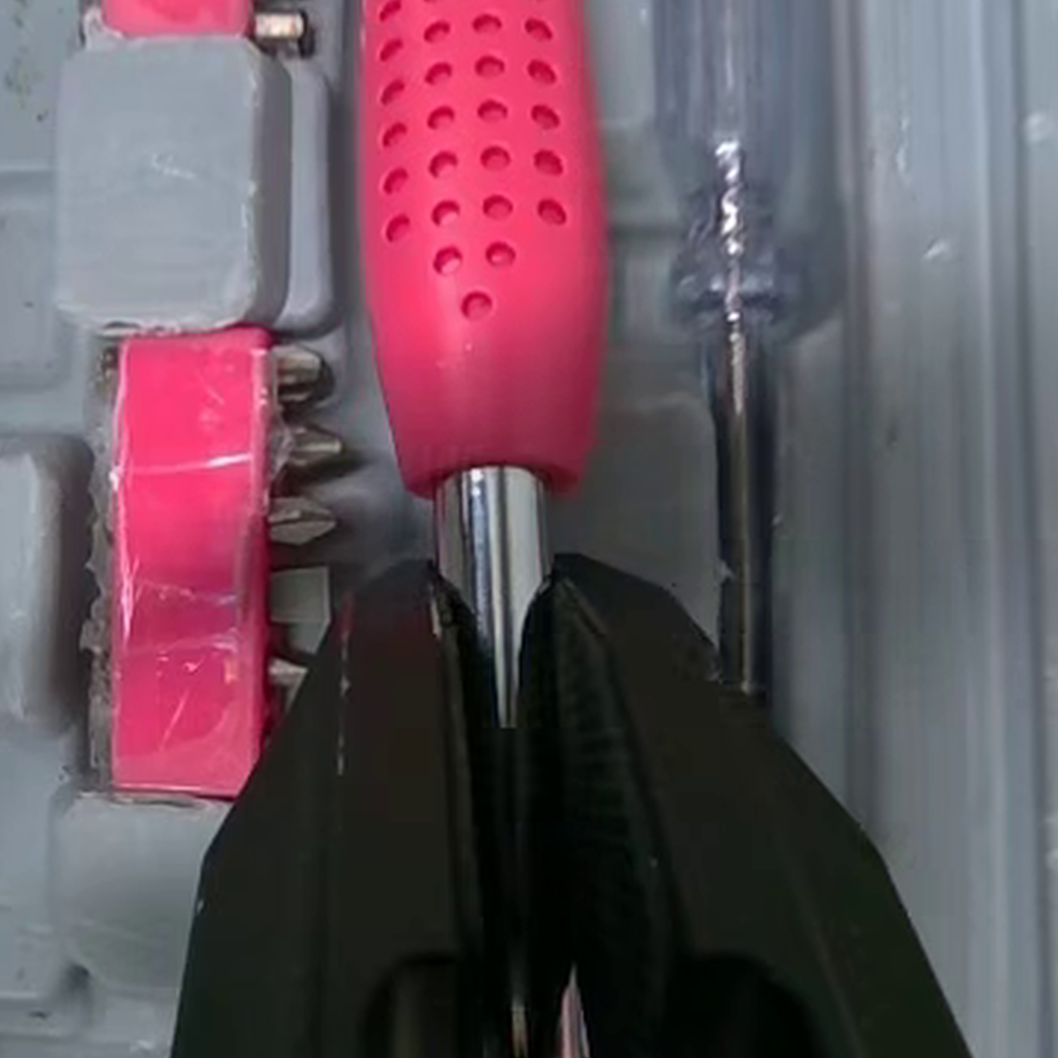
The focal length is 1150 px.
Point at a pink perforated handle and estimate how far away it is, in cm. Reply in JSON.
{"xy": [475, 142], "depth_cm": 10.3}
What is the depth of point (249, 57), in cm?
11.9
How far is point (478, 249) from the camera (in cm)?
10.1
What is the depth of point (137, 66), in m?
0.120
